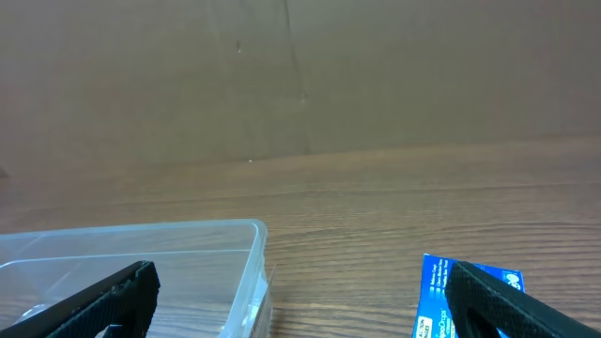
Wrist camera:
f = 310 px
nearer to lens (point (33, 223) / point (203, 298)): point (203, 298)
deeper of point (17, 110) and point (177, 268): point (17, 110)
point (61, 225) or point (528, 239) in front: point (528, 239)
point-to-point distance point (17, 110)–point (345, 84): 75 cm
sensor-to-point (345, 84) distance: 56 cm
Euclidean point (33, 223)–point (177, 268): 43 cm
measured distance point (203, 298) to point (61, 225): 38 cm
